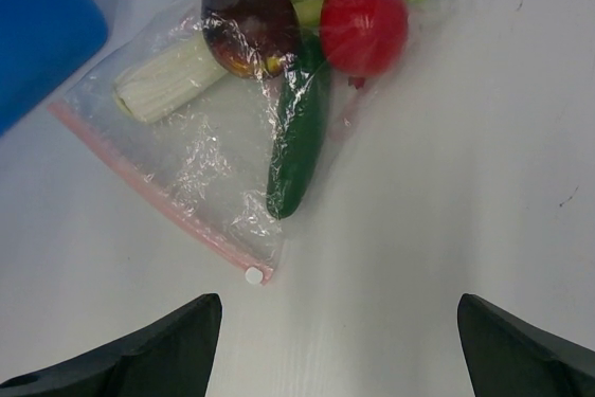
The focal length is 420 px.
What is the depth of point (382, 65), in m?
0.343
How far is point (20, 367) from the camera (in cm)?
39.2
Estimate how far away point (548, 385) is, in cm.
8.6
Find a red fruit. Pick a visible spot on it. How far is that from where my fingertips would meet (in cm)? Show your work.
Where the fingertips would meet: pixel (338, 305), depth ≈ 14.9 cm
Red fruit: pixel (363, 24), depth ≈ 31.6 cm
Ahead = object depth - fingertip depth = 31.6 - 14.9 = 16.7 cm
Right of the fingertips ≈ 1.8 cm
Down from the fingertips ≈ -19.3 cm
Distance = √(ahead² + right² + down²) = √(16.7² + 1.8² + (-19.3)²) = 25.6 cm
